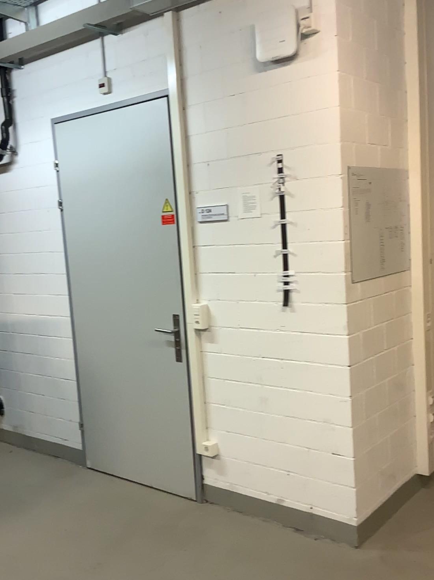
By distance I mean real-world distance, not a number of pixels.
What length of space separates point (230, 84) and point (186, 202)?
2.20 feet

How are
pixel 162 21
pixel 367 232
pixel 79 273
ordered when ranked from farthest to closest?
pixel 79 273, pixel 162 21, pixel 367 232

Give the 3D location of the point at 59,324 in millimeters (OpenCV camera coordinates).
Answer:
(-1084, 236, 4346)

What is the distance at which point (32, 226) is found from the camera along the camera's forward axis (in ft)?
14.6

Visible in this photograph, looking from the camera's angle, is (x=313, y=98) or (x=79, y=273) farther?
(x=79, y=273)

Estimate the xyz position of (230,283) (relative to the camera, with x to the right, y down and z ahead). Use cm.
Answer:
(7, -4, 335)

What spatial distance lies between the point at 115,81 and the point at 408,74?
1668 mm

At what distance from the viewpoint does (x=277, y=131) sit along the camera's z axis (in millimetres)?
3035

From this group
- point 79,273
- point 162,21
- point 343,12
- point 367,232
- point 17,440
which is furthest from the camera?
point 17,440

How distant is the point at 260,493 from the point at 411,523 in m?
0.79

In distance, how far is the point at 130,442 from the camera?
13.2ft

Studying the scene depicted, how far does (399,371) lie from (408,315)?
0.30 metres

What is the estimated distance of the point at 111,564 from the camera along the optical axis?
3014 mm

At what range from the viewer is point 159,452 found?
12.6 ft

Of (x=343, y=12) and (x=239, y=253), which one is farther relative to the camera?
(x=239, y=253)

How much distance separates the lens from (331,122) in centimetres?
283

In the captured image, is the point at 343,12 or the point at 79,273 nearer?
the point at 343,12

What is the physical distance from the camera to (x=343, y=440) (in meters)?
2.98

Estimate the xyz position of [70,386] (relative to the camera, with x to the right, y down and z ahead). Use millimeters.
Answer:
(-1011, 668, 4376)

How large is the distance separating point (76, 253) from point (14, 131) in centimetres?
107

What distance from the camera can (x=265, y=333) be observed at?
3.23 metres

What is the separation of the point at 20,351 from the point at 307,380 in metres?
2.56

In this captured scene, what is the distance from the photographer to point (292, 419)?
3191mm
